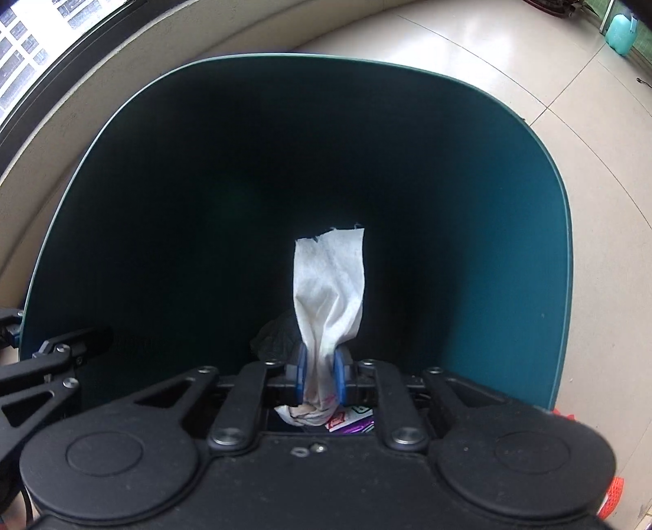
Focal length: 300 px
Is the spot at (504, 98) further away from the camera than the spot at (573, 188)? Return a boolean. -> True
Say whether the spot at (319, 489) is located less than 10 cm from the camera that shot this. Return a boolean. -> True
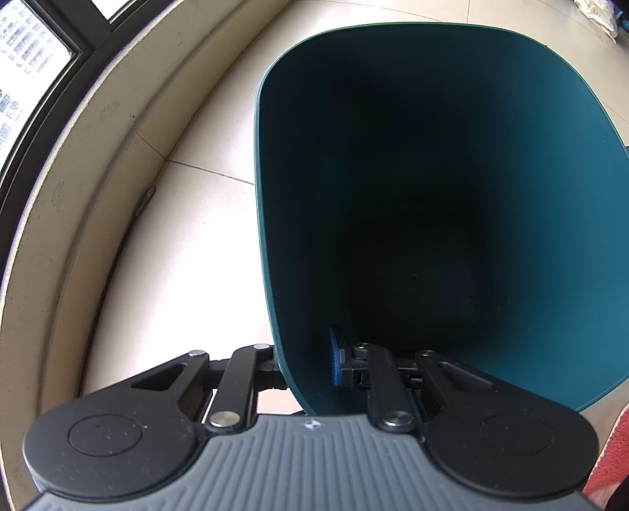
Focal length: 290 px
Is the spot at (397, 287) further away from the camera than the spot at (164, 283)? Return a boolean. -> False
Say whether the spot at (168, 250) is located less than 20 cm from the camera that shot this. Return a boolean. -> False
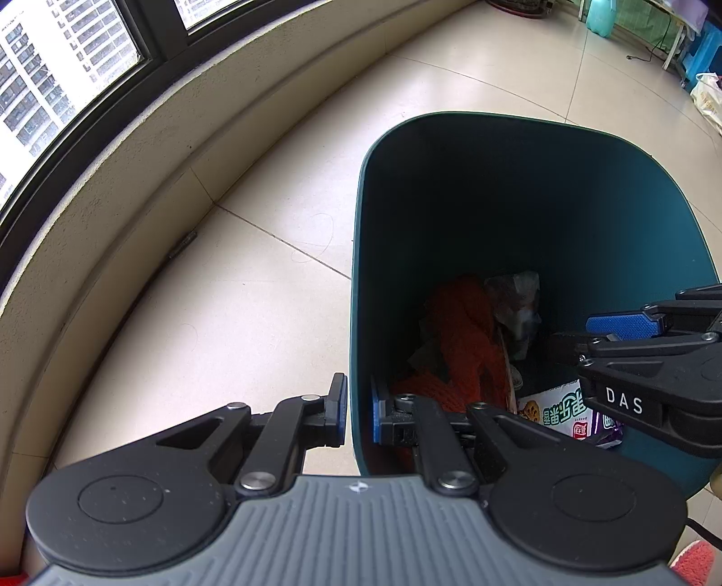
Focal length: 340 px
Is the spot at (165, 280) further away from the camera than the spot at (293, 536)? Return a boolean. -> True
Say whether the spot at (235, 293) is located less than 100 cm from the camera that shot this. Return a boolean. -> True
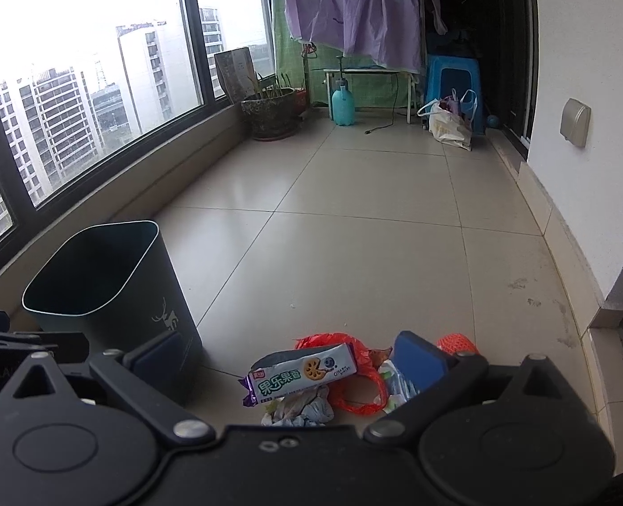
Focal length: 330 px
Is the spot at (495, 124) further away from the camera than the spot at (306, 398)? Return a boolean. -> True
Say whether the spot at (288, 364) is located less than 100 cm from the camera that shot this. Return a boolean. -> True
